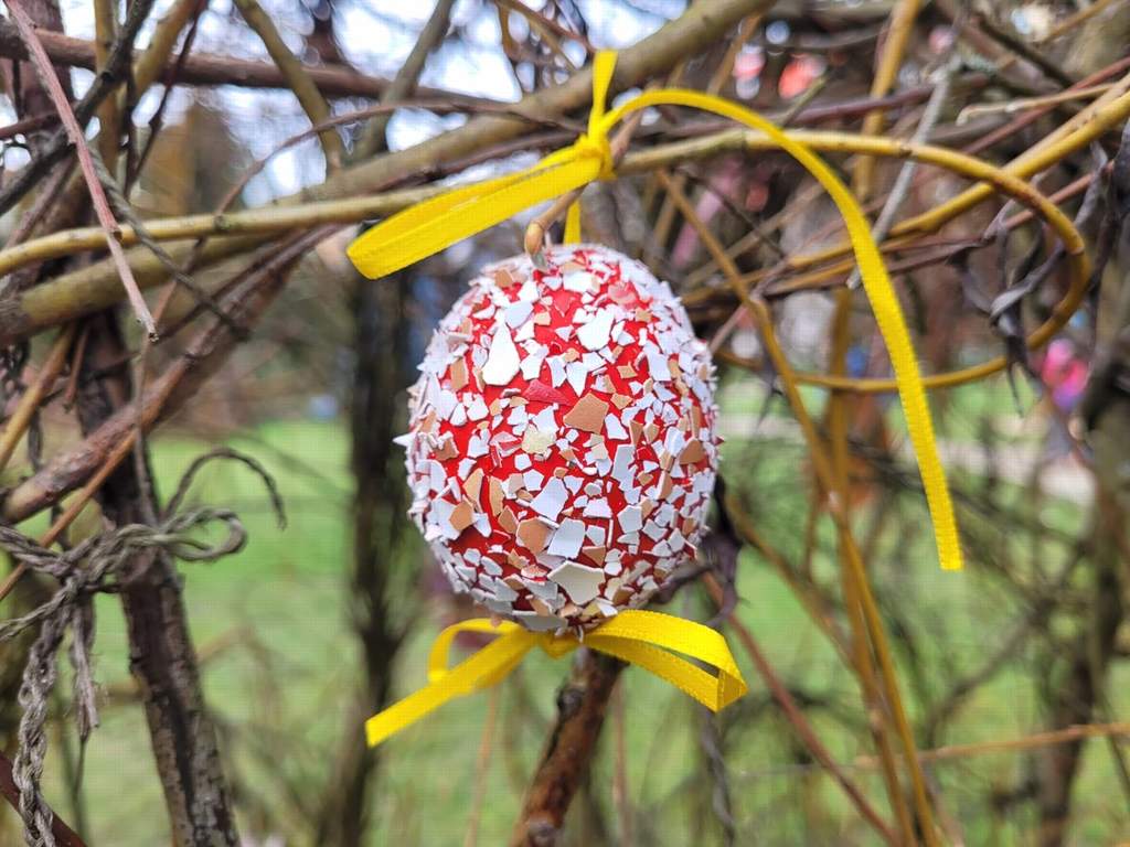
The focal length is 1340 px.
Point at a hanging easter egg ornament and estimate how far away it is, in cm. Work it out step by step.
Position in the image: (586, 425)
Opposite edges: (553, 651), (609, 57)
Span in the image = sqrt((609 - 553)^2 + (651 - 57)^2) = 597 px
True span ≈ 9.8 cm
Depth = focal length * true span / span in the image = 1340 * 9.8 / 597 = 22.0 cm
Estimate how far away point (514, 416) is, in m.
0.22
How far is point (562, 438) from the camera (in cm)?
21.4
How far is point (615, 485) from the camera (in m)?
0.21
